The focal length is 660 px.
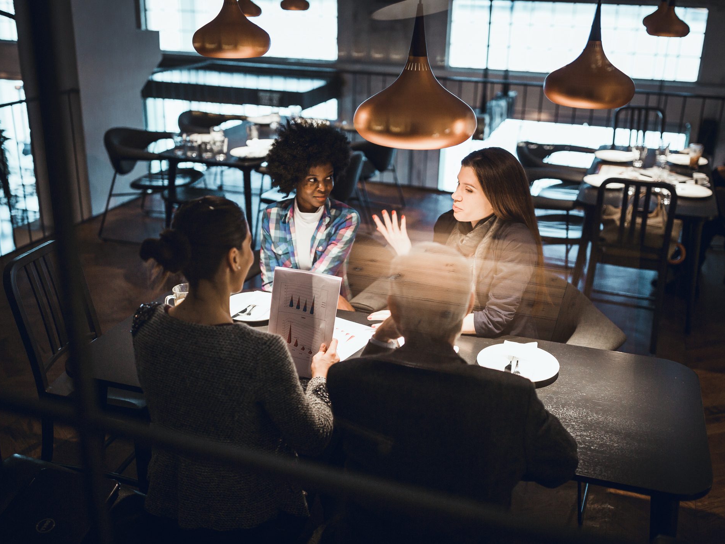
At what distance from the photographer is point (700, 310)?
3.72 m

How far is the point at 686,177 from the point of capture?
3.70 meters

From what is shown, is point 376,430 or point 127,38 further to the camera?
point 127,38

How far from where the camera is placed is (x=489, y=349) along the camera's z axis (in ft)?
5.73

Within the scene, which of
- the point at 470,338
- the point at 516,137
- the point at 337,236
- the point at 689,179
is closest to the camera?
the point at 470,338

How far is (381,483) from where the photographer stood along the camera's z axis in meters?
0.50

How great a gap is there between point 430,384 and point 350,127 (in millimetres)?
4264

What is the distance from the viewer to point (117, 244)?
4587 millimetres

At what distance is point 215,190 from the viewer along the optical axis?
480 cm

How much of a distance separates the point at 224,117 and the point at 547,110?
17.5 ft

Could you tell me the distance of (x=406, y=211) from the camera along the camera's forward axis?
542 cm

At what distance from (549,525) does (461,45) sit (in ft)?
32.6

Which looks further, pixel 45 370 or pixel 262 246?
pixel 262 246

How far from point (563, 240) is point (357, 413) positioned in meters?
2.84

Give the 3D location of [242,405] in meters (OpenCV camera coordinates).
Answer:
(-0.23, 0.26, 1.27)

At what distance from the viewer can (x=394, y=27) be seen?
9.39m

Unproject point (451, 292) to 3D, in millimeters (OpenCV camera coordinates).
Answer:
(178, 41, 1309)

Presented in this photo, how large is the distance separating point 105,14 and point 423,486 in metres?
5.01

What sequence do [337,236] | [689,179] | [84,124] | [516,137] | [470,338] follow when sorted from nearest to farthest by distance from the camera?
1. [470,338]
2. [337,236]
3. [689,179]
4. [84,124]
5. [516,137]

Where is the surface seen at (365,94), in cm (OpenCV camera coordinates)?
(5, -261, 964)

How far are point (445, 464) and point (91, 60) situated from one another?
4.79 meters

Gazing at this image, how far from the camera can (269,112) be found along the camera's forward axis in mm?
8087

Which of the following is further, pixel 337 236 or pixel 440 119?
pixel 337 236
